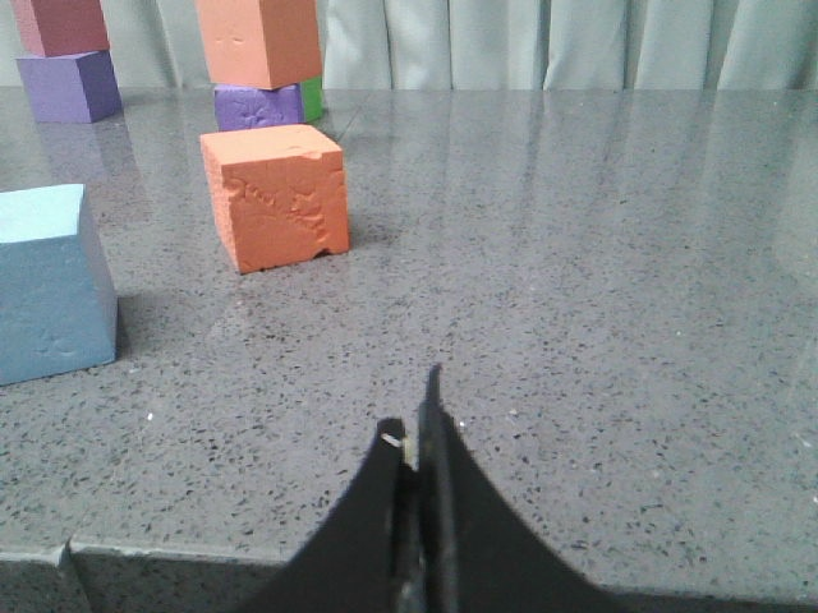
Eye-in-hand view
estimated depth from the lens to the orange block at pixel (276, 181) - 318 mm
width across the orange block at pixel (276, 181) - 71 mm
